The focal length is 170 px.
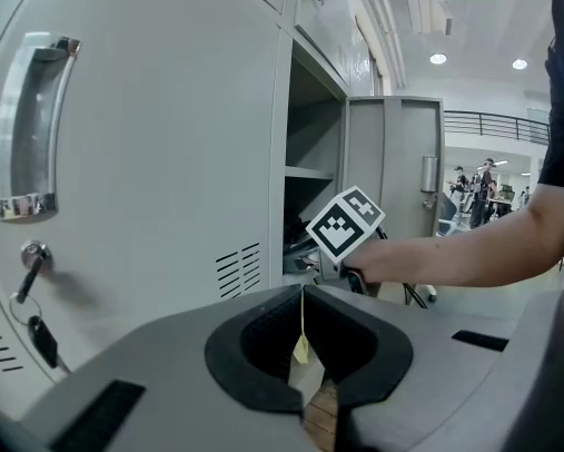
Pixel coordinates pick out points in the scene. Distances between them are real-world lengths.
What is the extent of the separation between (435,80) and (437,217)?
194.99 inches

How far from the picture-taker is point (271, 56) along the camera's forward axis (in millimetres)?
158

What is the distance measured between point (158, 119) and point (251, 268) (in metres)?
0.18

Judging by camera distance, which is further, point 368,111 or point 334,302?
point 368,111

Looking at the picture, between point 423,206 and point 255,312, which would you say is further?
point 423,206

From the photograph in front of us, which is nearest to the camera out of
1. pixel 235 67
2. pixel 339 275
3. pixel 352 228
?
pixel 235 67

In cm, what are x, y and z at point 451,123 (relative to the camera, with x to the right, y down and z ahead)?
(410.7, -246.6, 244.3)

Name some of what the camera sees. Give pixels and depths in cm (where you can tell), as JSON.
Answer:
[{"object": "chrome handle", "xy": [36, 129]}, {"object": "lock", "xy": [33, 265]}, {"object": "closed door", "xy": [166, 146], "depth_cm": 10.4}]

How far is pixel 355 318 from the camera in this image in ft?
0.21

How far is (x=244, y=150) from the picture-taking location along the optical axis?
16.8 cm

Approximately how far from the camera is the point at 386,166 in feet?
1.17

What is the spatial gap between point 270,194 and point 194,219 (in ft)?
0.35

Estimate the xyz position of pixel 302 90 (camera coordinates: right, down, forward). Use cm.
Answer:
(4.3, -34.1, 34.5)

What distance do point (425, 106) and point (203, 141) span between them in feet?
1.63

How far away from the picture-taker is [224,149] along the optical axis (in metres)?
0.15

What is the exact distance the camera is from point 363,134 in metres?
0.37

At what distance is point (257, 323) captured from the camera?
0.07m

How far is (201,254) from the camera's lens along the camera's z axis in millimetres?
150
